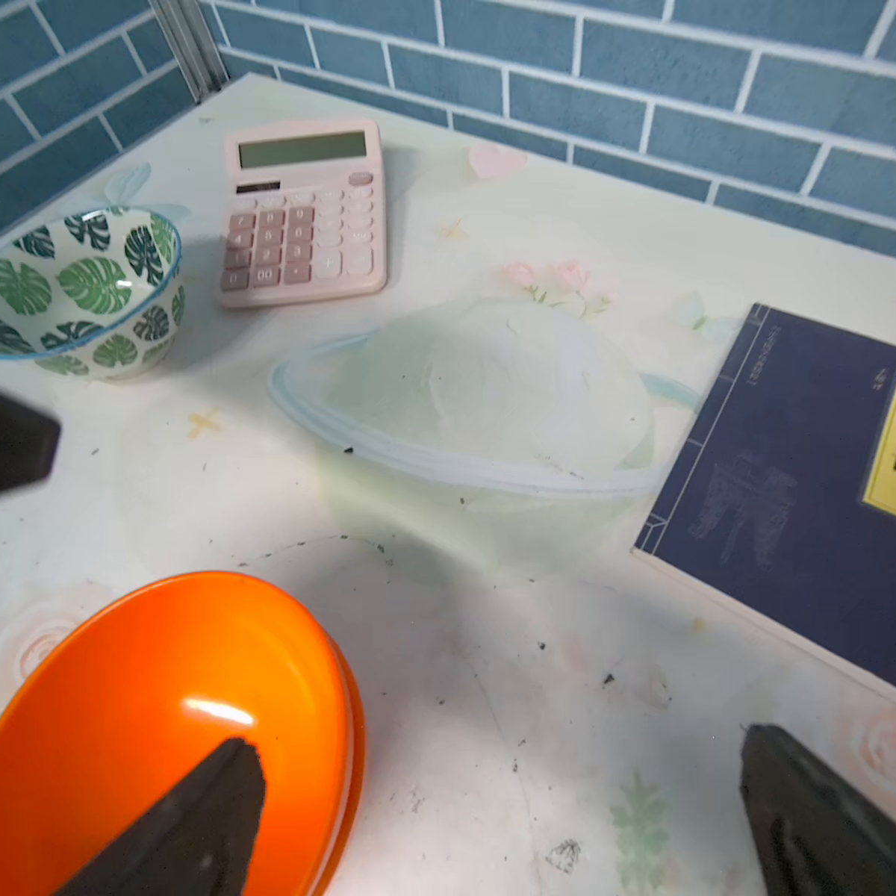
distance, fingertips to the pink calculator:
36.6 centimetres
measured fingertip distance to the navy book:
23.6 centimetres
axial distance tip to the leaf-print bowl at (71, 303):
27.9 centimetres
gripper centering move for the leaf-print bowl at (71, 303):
Left: 28.1 centimetres / up: 2.8 centimetres
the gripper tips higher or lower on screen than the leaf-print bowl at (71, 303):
Lower
